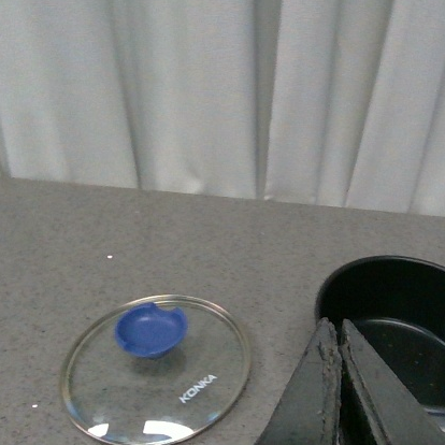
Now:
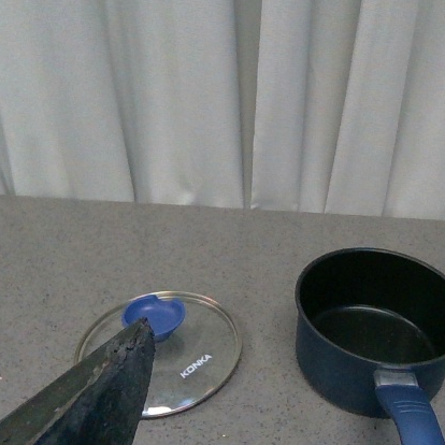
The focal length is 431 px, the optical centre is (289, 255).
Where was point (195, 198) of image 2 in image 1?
[204, 186]
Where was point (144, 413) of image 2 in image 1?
[137, 443]
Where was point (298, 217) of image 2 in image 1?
[316, 212]
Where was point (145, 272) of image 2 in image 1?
[146, 270]
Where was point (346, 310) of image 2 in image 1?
[369, 323]
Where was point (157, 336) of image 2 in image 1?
[154, 355]
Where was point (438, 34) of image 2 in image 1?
out of view
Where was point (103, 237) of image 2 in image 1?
[102, 228]
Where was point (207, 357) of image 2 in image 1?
[211, 378]
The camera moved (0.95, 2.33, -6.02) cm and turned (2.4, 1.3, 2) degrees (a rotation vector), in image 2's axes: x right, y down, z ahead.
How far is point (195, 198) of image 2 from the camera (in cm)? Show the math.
Same point in image 1: (204, 186)
Lens distortion: small
Without the rotation = (204, 186) rotated by (-2.4, -1.3, -2) degrees = (192, 207)
Disparity in y = 207 - 198 = 9 px, too small to triangulate
Depth ≈ 72.4 cm
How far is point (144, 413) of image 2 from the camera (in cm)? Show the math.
Same point in image 1: (137, 443)
Lens distortion: small
Without the rotation = (137, 443) rotated by (-2.4, -1.3, -2) degrees = (130, 472)
Disparity in y = 472 - 413 = 59 px
Pixels from centre = 472 - 255 = 217 px
Depth = (focal length × move down - pixels from centre × move ahead) / disparity = (431 × 2.33 - 217 × (-6.02)) / 59 = (1004.23 - (-1306.34)) / 59 = 2310.57 / 59 = 39.2 cm
